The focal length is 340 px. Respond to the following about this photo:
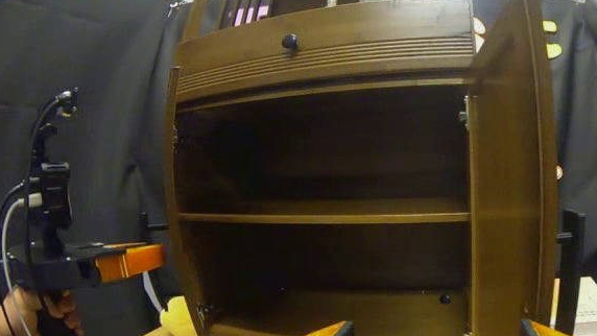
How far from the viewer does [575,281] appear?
0.532 ft

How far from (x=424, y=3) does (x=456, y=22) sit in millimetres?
67

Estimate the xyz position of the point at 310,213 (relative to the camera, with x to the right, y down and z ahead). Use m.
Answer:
(0.018, 0.081, 0.537)

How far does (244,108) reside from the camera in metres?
0.628

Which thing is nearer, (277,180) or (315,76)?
(315,76)

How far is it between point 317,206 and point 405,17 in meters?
0.397

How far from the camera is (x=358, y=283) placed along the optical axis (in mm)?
880

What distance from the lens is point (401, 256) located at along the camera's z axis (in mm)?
829

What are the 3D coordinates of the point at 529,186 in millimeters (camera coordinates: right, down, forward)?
(143, 12, 173)

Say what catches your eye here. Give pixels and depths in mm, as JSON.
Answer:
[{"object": "pale box", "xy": [595, 313], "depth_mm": 395}]

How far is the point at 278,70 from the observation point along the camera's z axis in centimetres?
53.7

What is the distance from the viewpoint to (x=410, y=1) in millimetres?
460

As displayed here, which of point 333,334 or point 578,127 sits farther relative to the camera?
point 578,127

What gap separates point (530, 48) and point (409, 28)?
0.340 meters

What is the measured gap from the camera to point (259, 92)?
553 mm

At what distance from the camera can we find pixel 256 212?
591 millimetres

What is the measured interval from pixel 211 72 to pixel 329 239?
0.578 meters
